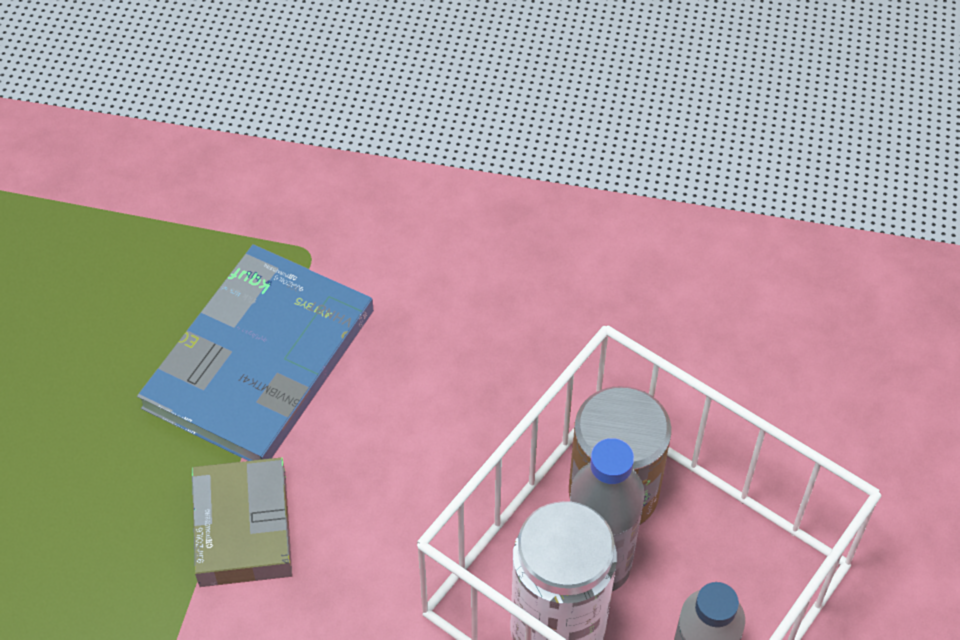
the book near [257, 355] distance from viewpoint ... 1.37 m
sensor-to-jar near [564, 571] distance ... 1.12 m
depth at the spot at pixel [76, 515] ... 1.31 m
